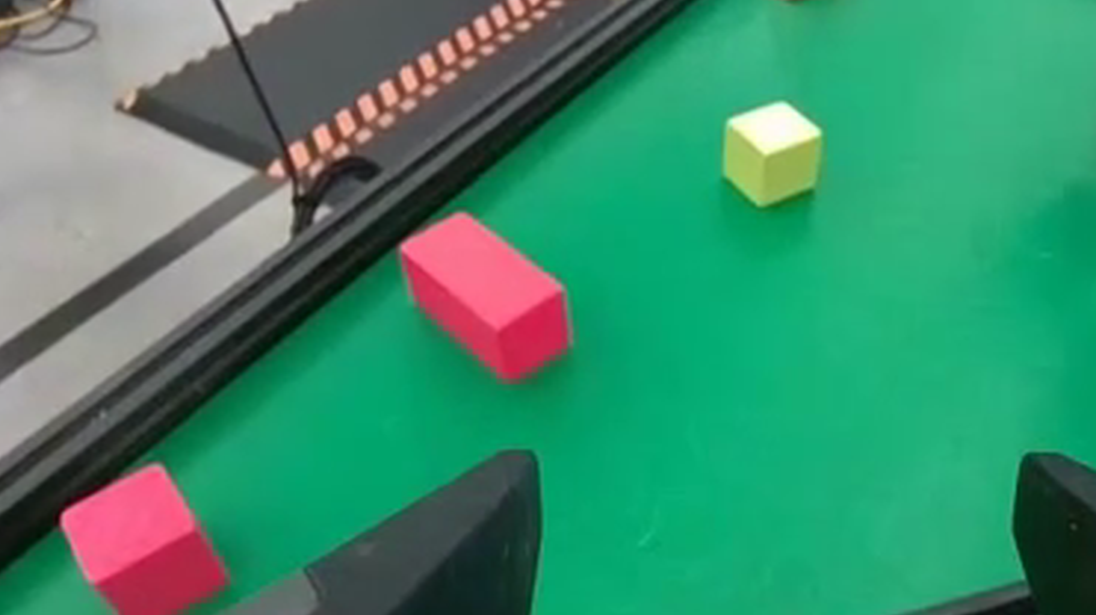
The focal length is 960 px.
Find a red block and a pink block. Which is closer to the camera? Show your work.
Red block: pixel (485, 291), depth ≈ 34.1 cm
Pink block: pixel (137, 539), depth ≈ 26.9 cm
Comparison: 26.9 < 34.1
Answer: pink block
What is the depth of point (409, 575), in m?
0.07
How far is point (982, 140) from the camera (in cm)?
45.5
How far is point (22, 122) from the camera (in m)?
1.96
